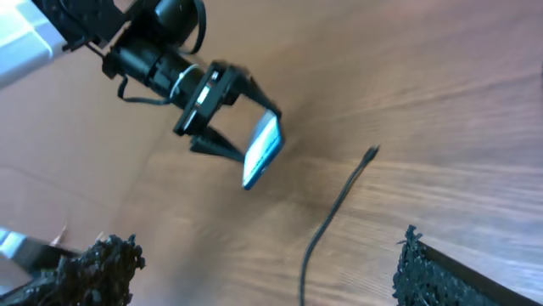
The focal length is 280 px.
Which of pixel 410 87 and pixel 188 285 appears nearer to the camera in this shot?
pixel 410 87

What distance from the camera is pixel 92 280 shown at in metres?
0.07

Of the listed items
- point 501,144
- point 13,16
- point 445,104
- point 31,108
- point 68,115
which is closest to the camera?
point 13,16

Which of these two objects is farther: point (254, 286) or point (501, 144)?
point (254, 286)

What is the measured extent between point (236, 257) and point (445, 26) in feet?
1.59

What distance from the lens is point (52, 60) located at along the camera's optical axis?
0.27 metres

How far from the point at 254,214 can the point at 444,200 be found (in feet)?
0.93

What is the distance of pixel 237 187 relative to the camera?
0.54 metres

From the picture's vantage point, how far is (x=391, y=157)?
1.183ft

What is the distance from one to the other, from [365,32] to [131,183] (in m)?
0.84

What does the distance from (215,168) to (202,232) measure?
0.492 feet

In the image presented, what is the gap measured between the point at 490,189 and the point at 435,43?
0.24 metres

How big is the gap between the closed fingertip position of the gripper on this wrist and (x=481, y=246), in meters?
0.26

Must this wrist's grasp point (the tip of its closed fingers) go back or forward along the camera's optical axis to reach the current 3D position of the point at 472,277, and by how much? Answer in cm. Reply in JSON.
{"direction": "back", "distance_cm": 2.9}

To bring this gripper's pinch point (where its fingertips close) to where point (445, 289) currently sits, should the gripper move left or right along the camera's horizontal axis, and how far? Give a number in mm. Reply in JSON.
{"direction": "right", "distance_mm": 47}

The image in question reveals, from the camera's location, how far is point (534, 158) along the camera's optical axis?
0.26 m

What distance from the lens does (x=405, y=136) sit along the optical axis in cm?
36.3

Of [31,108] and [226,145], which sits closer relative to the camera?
[226,145]

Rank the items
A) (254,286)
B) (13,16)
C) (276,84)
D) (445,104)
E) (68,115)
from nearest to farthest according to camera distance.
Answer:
(13,16)
(445,104)
(254,286)
(276,84)
(68,115)

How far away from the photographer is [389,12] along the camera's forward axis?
1.711 feet

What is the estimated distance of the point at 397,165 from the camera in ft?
1.15

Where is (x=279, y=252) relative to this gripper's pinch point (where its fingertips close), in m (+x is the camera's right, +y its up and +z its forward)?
(0.015, -0.111, 0.302)

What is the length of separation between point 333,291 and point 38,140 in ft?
2.87

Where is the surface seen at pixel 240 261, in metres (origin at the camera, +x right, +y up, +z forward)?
(-0.046, -0.174, 0.437)

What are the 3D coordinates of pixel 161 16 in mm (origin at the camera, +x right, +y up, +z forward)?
(-123, 154, 312)

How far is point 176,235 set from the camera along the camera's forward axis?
1.951 ft

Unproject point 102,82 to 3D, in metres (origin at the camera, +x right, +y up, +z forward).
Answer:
(-0.530, 0.218, 0.868)
